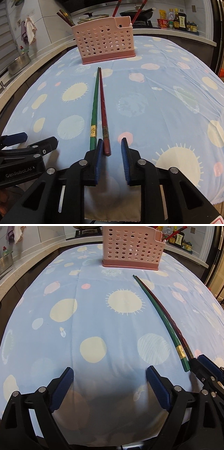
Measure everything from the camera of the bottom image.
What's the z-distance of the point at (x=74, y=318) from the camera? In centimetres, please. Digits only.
15.4
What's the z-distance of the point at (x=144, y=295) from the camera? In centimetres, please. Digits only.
19.0
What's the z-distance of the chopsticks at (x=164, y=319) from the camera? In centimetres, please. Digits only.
15.9
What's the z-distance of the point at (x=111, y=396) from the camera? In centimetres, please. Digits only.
10.3
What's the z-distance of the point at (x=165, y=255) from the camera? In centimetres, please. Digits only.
41.8
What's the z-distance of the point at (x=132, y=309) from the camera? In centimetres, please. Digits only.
16.8
